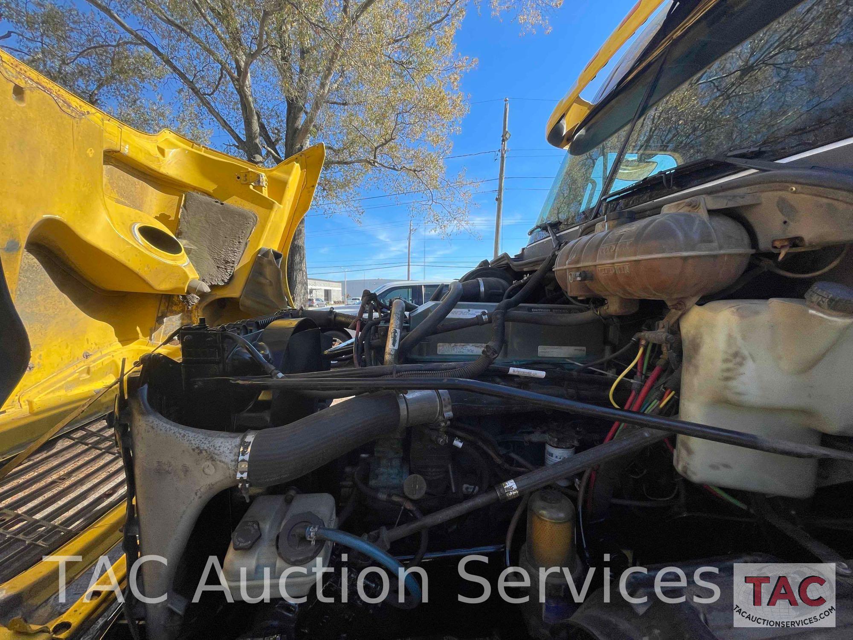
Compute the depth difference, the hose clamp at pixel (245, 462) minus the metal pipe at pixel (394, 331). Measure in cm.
-25.9
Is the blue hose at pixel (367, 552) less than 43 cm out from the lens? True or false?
False
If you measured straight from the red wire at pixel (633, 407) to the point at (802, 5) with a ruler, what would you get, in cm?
81.9
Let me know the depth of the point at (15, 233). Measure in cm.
103.6
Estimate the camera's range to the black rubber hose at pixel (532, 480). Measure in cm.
80.4
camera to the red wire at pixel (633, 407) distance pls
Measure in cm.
83.0
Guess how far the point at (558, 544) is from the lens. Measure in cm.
88.6
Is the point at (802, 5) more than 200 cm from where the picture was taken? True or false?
False
